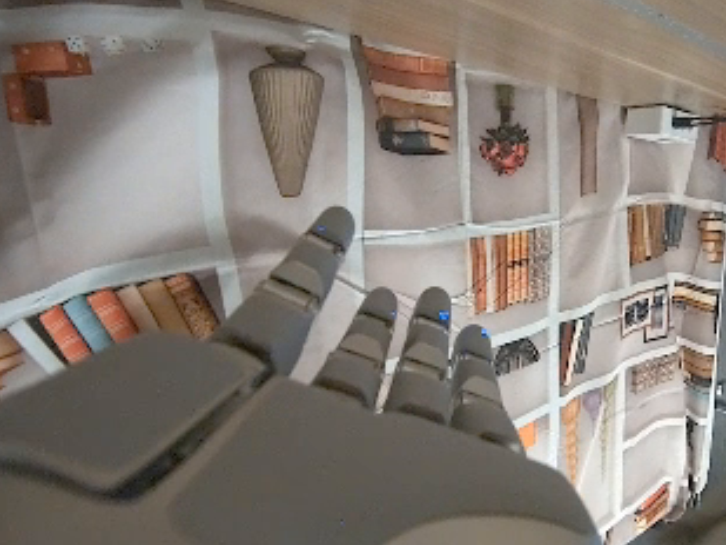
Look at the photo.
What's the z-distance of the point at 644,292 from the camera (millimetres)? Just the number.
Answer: 948
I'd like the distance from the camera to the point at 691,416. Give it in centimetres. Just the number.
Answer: 109.7
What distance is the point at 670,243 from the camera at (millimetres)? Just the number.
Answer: 997
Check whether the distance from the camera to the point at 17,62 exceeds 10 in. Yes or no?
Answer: yes
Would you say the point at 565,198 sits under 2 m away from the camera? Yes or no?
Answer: yes
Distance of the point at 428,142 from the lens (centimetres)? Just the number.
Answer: 65.7
